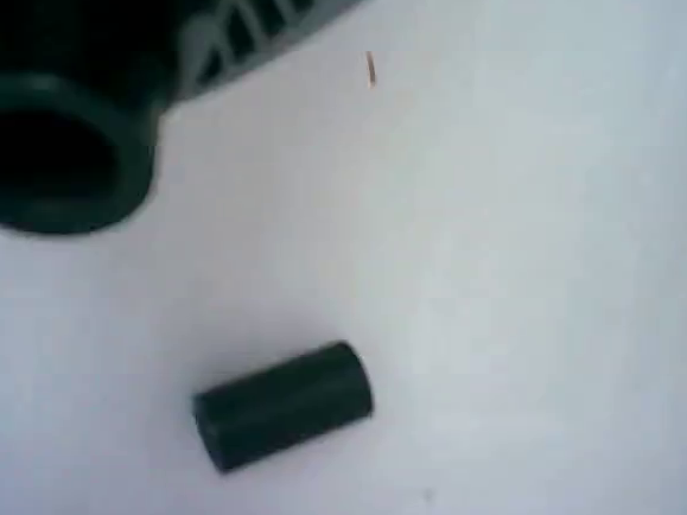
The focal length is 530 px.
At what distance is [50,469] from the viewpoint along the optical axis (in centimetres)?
12.1

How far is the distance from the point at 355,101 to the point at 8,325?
0.089m

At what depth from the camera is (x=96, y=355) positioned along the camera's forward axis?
0.119m

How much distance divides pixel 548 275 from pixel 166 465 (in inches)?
4.35

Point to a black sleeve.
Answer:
[40, 158]

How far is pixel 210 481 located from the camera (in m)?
0.132

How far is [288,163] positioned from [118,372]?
0.199 feet

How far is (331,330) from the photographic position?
0.439 feet

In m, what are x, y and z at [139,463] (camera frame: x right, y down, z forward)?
(-0.048, 0.048, 0.127)

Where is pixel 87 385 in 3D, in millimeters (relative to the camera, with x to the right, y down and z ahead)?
(-57, 28, 120)

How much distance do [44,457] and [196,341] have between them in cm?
4.1

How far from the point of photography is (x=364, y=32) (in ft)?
0.392

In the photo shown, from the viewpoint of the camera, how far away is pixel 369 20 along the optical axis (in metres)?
0.119

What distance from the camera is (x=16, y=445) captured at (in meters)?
0.118

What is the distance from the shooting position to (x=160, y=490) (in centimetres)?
12.9
